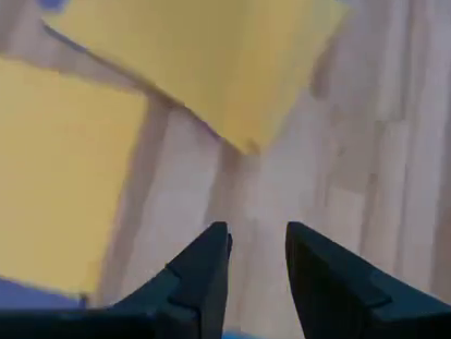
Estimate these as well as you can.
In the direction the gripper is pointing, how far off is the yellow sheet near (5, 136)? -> 11.3 in
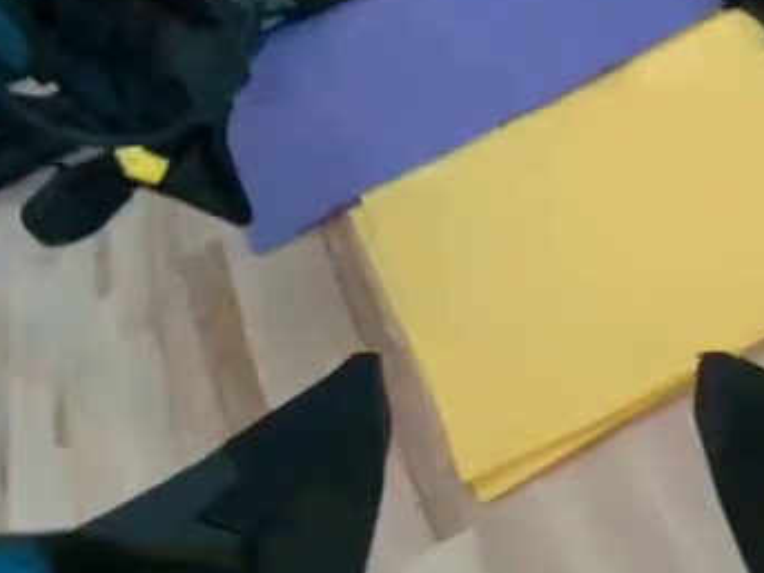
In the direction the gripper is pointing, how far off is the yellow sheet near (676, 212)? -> 12.9 in
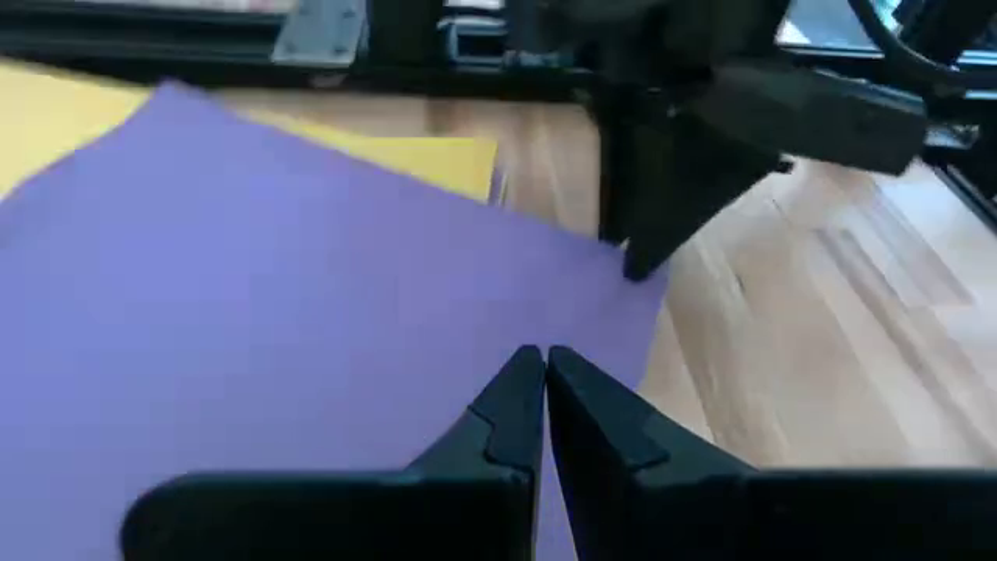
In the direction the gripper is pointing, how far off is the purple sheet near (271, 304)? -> 4.2 in
